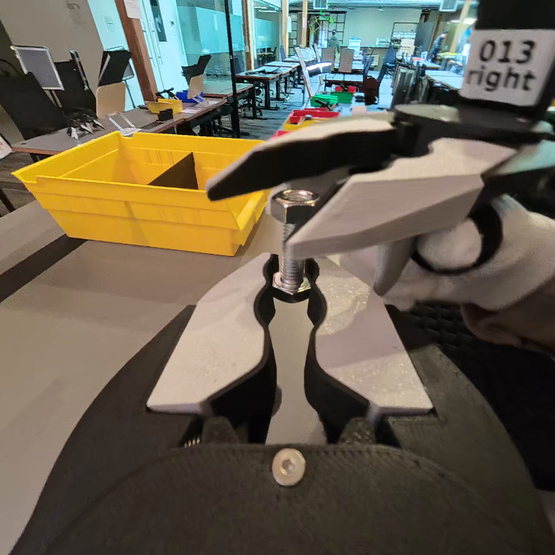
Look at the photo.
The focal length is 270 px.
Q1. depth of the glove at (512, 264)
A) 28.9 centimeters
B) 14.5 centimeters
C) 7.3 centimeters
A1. B) 14.5 centimeters

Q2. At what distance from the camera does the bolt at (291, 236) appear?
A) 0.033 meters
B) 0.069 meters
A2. B) 0.069 meters

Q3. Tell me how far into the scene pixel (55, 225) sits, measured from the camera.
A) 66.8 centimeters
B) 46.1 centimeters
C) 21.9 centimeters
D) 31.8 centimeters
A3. B) 46.1 centimeters

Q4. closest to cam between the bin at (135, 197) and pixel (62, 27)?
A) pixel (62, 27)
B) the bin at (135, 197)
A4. B) the bin at (135, 197)

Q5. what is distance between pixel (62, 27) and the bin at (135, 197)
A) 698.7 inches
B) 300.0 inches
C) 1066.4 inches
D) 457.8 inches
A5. B) 300.0 inches

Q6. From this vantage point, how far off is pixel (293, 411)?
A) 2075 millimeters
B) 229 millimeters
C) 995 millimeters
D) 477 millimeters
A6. B) 229 millimeters

